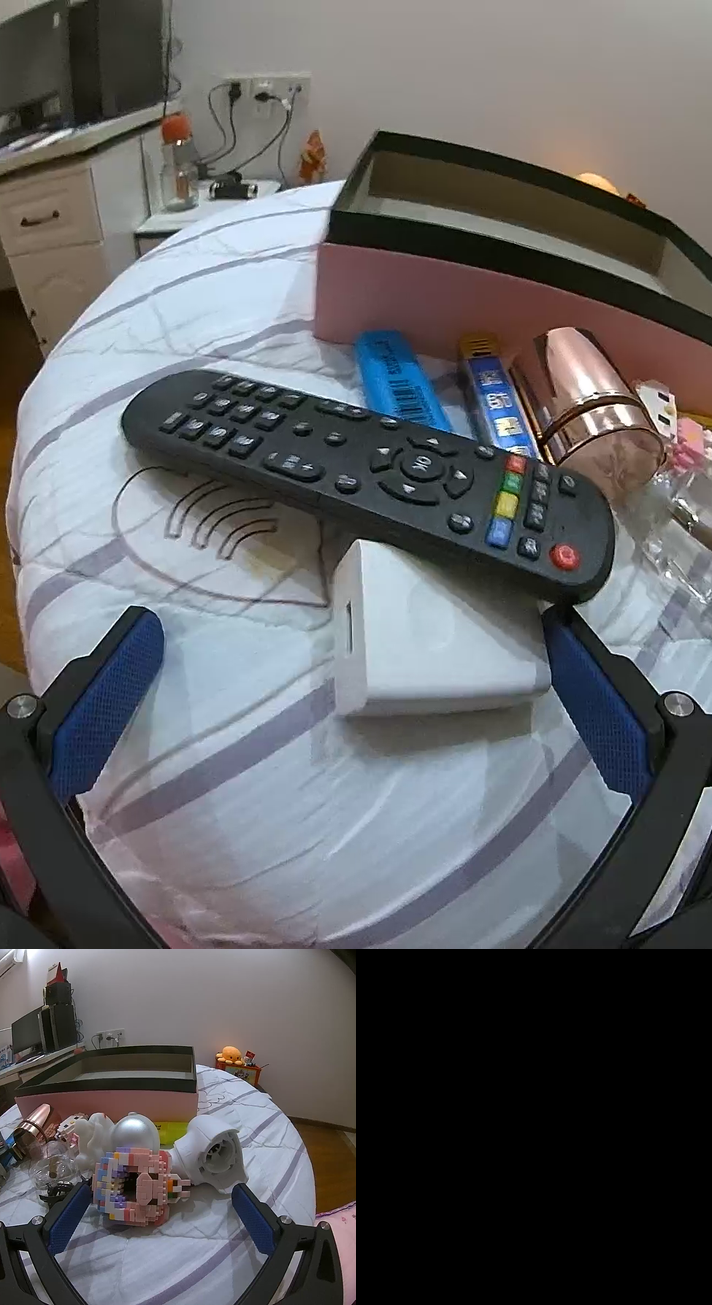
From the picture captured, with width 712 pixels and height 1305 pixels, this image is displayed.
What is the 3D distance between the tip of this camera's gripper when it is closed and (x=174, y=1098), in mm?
81

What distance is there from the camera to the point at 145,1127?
12.9 centimetres

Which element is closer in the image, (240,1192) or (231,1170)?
(240,1192)

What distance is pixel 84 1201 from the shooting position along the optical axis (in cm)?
8.7

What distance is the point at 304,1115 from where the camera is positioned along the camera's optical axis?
1.52 m

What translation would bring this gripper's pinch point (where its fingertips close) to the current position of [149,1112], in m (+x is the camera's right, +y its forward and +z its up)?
(-0.016, 0.047, 0.059)

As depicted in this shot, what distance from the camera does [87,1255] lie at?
0.07 metres

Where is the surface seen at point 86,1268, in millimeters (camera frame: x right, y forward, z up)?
(-52, 63, -84)

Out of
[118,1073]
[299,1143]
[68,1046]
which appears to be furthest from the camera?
[68,1046]

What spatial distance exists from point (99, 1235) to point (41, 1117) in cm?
14.3

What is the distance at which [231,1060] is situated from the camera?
107.6 cm

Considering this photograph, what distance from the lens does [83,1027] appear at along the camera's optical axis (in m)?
1.08

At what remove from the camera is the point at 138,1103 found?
0.17 metres

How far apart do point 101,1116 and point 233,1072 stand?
1.16 metres

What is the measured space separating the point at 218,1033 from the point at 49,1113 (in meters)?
1.31

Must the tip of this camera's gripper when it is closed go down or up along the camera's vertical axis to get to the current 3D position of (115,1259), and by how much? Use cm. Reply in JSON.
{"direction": "down", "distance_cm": 3.5}

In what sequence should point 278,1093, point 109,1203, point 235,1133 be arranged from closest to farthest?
point 109,1203 → point 235,1133 → point 278,1093

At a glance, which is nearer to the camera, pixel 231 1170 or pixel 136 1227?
pixel 136 1227

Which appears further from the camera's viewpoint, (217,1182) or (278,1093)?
(278,1093)

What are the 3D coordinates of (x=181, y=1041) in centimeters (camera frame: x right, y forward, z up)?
(4.0, 119.4, 66.5)

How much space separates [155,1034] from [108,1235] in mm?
1337

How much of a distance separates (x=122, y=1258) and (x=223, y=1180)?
91mm

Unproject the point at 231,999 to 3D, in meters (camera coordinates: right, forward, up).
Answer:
(0.438, 0.974, 0.971)

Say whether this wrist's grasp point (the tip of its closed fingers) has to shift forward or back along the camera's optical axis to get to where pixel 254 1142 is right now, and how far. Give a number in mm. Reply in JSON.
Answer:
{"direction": "forward", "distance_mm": 45}

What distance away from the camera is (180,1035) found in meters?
1.17

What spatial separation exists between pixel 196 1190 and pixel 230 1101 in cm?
16.7

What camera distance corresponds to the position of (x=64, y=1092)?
165 millimetres
